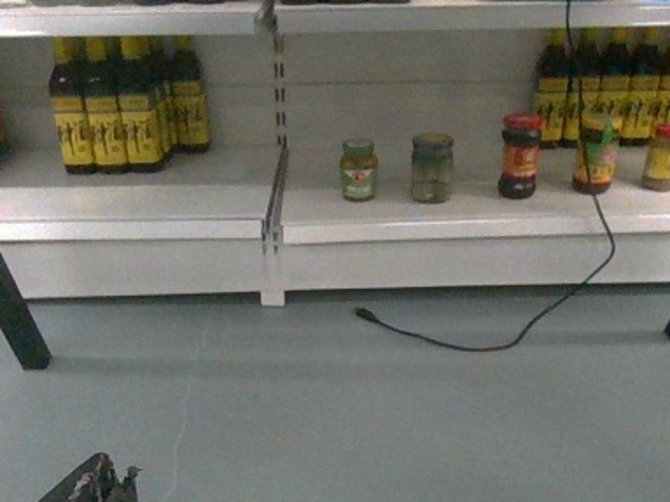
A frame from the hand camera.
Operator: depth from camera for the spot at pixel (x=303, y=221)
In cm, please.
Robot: 119.8 cm
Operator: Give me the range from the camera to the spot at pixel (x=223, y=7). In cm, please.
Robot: 111.9 cm
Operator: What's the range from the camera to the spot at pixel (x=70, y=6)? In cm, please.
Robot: 113.6 cm
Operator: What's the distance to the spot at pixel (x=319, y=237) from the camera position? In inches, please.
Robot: 47.1 in
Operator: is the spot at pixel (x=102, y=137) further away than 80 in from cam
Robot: No
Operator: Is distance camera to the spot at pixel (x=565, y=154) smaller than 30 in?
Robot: No
